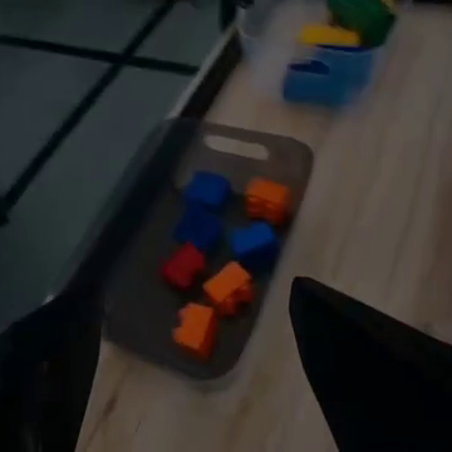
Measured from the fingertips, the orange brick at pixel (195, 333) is 0.194 metres away.
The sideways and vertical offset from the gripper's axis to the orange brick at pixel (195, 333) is 0.010 metres right and 0.116 metres down.
